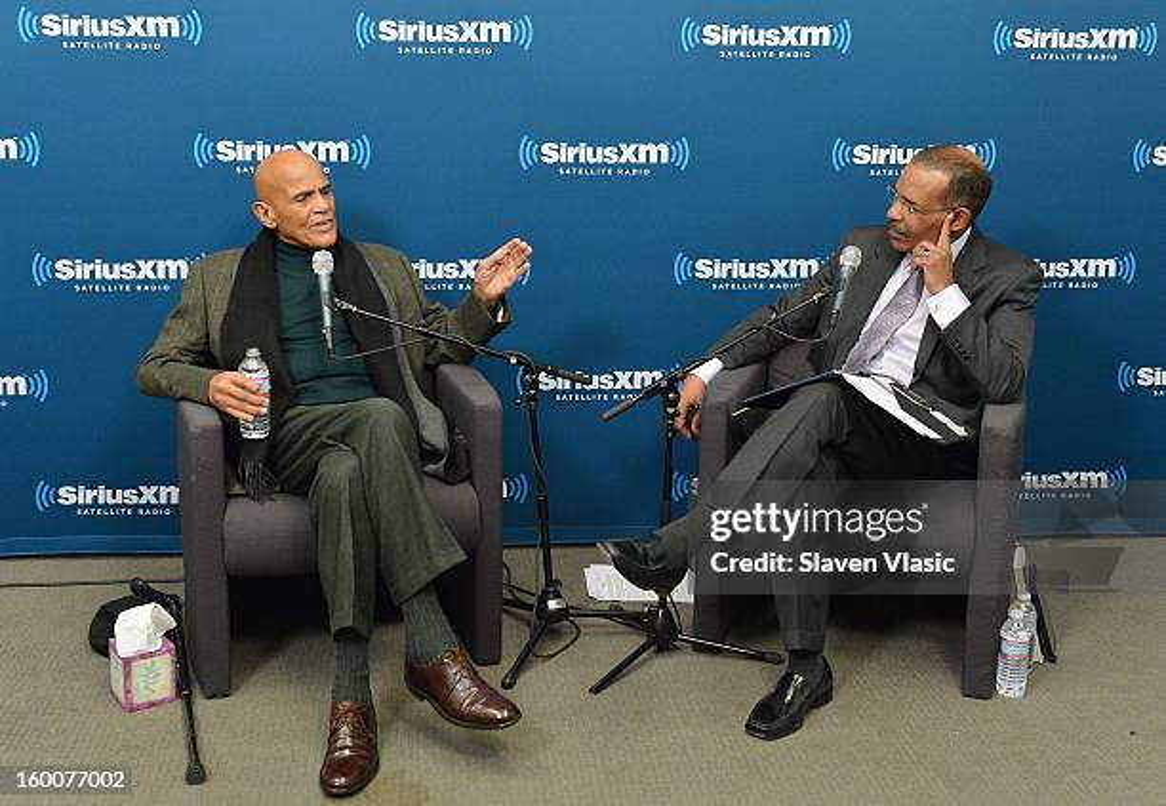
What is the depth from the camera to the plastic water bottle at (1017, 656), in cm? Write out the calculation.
Opposite edges: (1020, 602), (1011, 698)
True span across the view ≈ 21.6 cm
Apparent span = √((1020 − 1011)² + (698 − 602)²) = 96 px
Focal length ≈ 1550 px
Depth = focal length × true span ÷ apparent span = 1550 × 21.6 ÷ 96 = 348.8 cm
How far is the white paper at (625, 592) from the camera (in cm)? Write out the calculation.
Opposite edges: (584, 582), (694, 586)
True span across the view ≈ 29.3 cm
Apparent span = √((694 − 584)² + (586 − 582)²) = 110 px
Depth = focal length × true span ÷ apparent span = 1550 × 29.3 ÷ 110 = 412.9 cm
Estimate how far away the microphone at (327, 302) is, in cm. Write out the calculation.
Opposite edges: (329, 250), (330, 354)
True span across the view ≈ 21.8 cm
Apparent span = √((330 − 329)² + (354 − 250)²) = 104 px
Depth = focal length × true span ÷ apparent span = 1550 × 21.8 ÷ 104 = 324.9 cm
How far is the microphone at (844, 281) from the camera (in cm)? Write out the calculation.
Opposite edges: (858, 246), (831, 329)
True span across the view ≈ 19.3 cm
Apparent span = √((858 − 831)² + (329 − 246)²) = 87 px
Depth = focal length × true span ÷ apparent span = 1550 × 19.3 ÷ 87 = 343.9 cm
